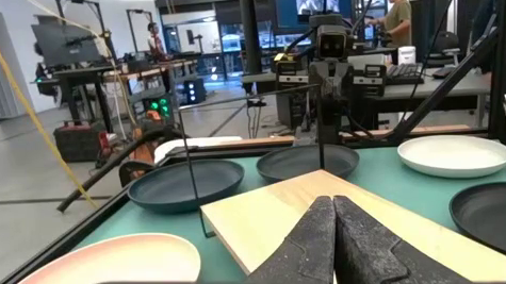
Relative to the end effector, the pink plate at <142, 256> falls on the left.
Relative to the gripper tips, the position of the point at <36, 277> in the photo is lower.
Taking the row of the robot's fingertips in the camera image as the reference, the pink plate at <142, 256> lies below it.
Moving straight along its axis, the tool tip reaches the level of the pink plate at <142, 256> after 9.9 inches.
